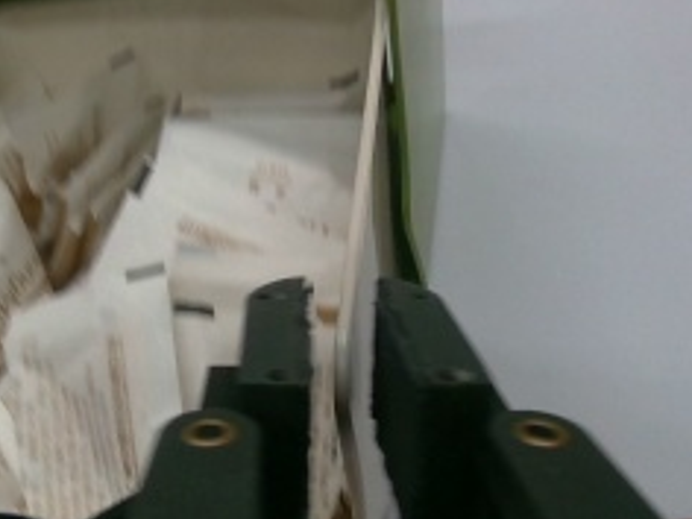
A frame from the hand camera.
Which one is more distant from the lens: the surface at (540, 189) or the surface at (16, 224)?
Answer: The surface at (540, 189) sits farther back.
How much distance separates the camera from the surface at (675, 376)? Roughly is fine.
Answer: Around 204 mm.
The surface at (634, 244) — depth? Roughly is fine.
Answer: It's 243 mm away.
